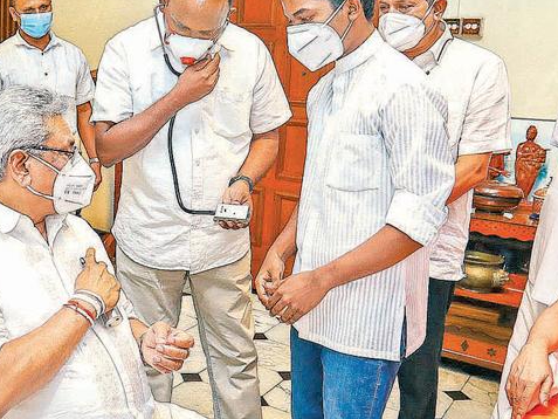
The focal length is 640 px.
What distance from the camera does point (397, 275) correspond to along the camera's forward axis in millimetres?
1443

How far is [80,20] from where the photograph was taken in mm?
4834

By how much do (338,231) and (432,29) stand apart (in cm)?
96

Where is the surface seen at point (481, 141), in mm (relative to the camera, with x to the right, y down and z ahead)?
(661, -223, 2033)

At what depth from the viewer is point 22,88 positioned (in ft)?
4.54

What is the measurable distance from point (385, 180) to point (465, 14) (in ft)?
7.13

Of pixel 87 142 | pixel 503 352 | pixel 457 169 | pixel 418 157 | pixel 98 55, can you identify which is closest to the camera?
pixel 418 157

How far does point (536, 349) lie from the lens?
154cm

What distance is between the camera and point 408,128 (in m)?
1.33

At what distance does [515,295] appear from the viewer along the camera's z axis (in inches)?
114

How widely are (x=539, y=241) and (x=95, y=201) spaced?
360cm

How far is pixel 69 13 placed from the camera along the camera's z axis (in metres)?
4.89

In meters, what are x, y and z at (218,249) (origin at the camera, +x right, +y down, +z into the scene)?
(-0.19, 0.13, 2.06)

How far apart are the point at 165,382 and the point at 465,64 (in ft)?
4.70

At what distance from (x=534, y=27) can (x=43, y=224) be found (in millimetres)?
2554

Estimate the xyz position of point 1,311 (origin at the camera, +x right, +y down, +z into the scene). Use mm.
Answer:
(-526, 194, 1254)

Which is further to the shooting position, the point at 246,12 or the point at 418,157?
the point at 246,12

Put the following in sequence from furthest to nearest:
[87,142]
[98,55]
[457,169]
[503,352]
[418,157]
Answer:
[98,55] > [87,142] > [503,352] > [457,169] > [418,157]

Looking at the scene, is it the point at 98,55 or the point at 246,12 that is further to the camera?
the point at 98,55

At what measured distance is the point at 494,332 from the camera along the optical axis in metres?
3.01

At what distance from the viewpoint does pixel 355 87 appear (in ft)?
4.64

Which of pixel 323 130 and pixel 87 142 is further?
pixel 87 142

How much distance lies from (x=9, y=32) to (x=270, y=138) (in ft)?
15.1
